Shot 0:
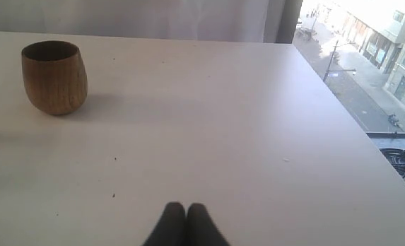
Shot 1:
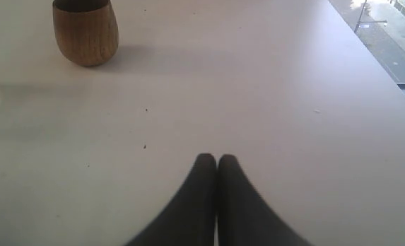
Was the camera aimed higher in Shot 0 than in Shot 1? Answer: Yes.
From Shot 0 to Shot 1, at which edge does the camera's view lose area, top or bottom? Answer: Top.
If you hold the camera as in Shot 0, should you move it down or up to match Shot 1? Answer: Down.
